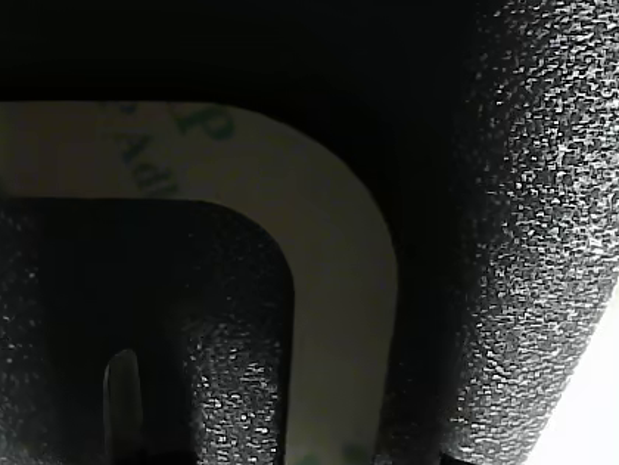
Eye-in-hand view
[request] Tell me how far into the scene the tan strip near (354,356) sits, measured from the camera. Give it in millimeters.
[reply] It's 119 mm away.
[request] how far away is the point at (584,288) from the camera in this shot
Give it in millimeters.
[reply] I'd estimate 120 mm.
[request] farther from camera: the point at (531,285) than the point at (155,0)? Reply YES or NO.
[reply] YES
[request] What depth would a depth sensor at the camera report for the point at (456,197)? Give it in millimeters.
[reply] The depth is 113 mm.
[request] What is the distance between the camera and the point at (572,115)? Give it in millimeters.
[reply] It's roughly 109 mm from the lens.
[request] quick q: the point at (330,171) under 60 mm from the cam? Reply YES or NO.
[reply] NO
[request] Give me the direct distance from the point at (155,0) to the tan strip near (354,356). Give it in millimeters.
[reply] About 48 mm apart.
